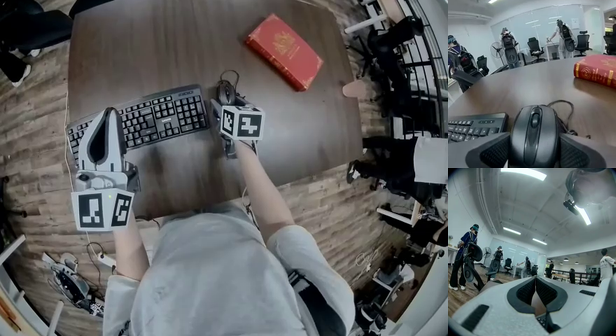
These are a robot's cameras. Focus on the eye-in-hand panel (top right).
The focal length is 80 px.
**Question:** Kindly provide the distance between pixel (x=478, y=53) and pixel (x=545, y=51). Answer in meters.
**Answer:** Around 2.97 meters, point to point.

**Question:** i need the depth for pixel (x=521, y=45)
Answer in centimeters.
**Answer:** About 377 centimeters from the camera.

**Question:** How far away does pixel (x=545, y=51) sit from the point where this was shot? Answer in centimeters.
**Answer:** About 361 centimeters from the camera.

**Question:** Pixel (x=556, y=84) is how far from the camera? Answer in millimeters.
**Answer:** Roughly 247 millimeters.

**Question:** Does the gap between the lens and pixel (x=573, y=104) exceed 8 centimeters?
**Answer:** yep

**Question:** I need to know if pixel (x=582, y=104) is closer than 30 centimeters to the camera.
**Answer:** yep

